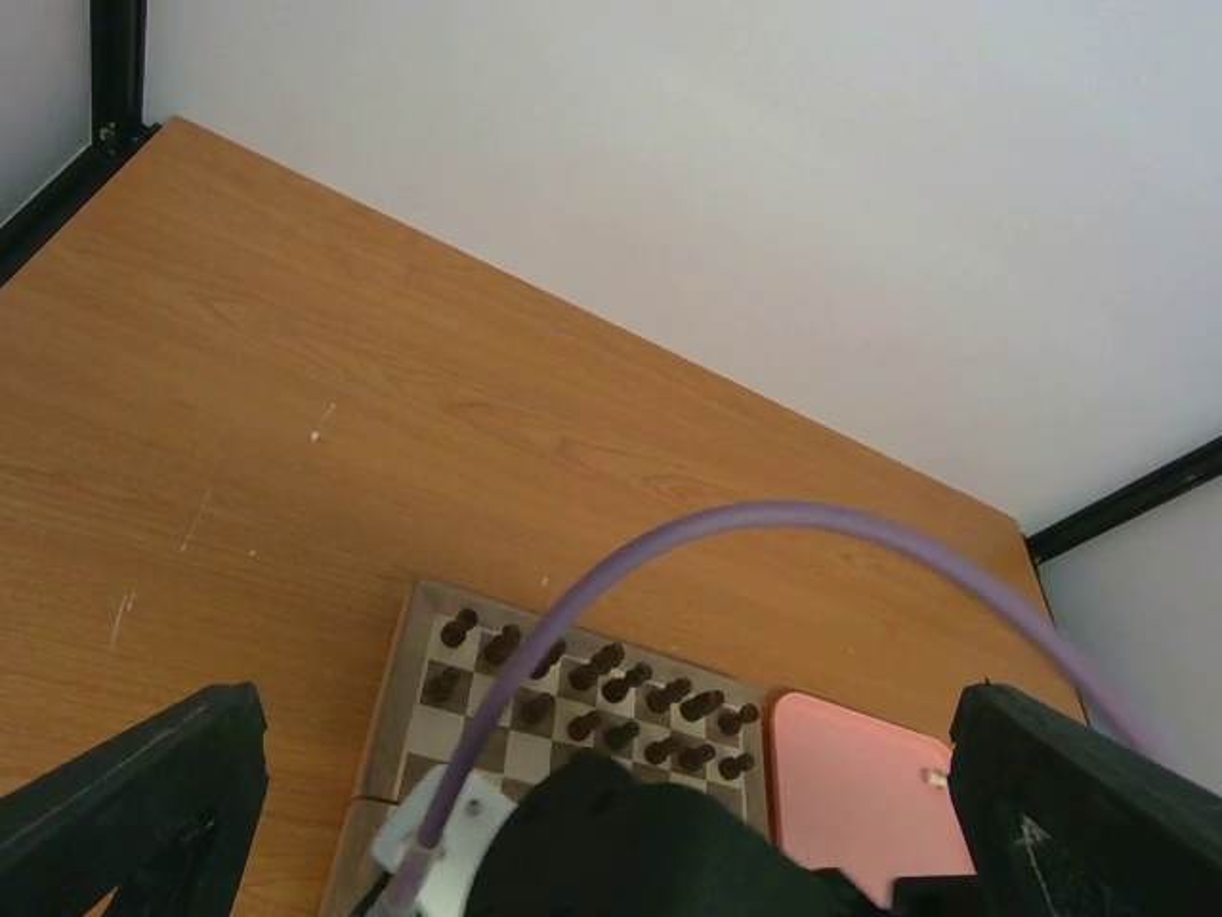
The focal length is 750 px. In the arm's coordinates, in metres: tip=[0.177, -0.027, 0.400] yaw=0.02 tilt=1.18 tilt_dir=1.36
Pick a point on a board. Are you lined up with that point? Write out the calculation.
Board: pixel (417, 726)
Going straight down, the gripper lands: below the picture
Offset right in the picture ≈ 0.069 m
Offset up in the picture ≈ 0.127 m
Picture right, in the arm's axes = (cos(yaw), sin(yaw)) = (cos(0.02), sin(0.02)) = (1.000, 0.020)
Picture up, in the arm's axes = (-sin(yaw), cos(yaw)) = (-0.020, 1.000)
Move = offset right × picture right + offset up × picture up = 0.069 × (1.000, 0.020) + 0.127 × (-0.020, 1.000) = (0.066, 0.128) m
Goal = tip + move = (0.177, -0.027) + (0.066, 0.128) = (0.243, 0.101) m
Distance to move = √(0.066² + 0.128²) = 0.144 m
Lined up (within 0.02 m)? 0.144 ≥ 0.02, so no
